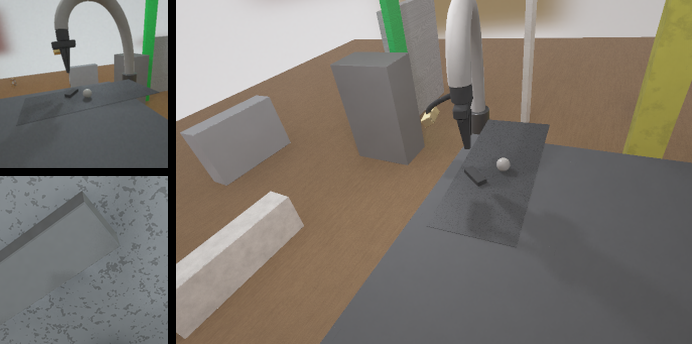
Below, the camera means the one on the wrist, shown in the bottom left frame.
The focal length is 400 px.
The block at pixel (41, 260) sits 199 mm from the camera.
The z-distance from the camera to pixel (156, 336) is 251 mm.
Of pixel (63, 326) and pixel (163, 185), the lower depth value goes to pixel (163, 185).
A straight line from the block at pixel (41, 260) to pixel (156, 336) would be 97 mm long.
